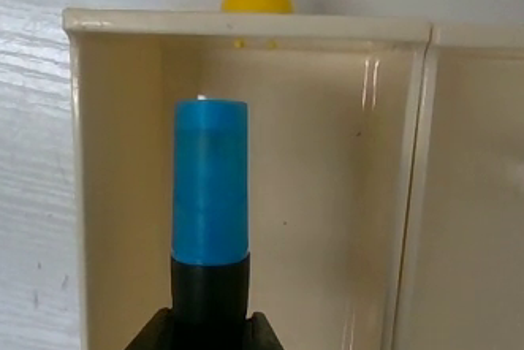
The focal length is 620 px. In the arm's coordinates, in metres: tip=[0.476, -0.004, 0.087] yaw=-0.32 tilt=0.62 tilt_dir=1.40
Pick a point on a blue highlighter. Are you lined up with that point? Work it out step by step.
Blue highlighter: at (209, 159)
Where the gripper would land if lowered vertically: (211, 325)
Offset right in the image ~ 0.004 m
Offset up in the image ~ 0.043 m
Image right, in the arm's axes = (cos(yaw), sin(yaw)) = (cos(-0.32), sin(-0.32)) = (0.949, -0.315)
Image up, in the arm's axes = (-sin(yaw), cos(yaw)) = (0.315, 0.949)
Move = offset right * image right + offset up * image up = 0.004 * (0.949, -0.315) + 0.043 * (0.315, 0.949) = (0.017, 0.040) m
Target = tip + move = (0.476, -0.004) + (0.017, 0.040) = (0.493, 0.036) m
Distance to move = sqrt(0.017**2 + 0.040**2) = 0.043 m
Lined up (within 0.02 m)? 0.043 >= 0.02, so no
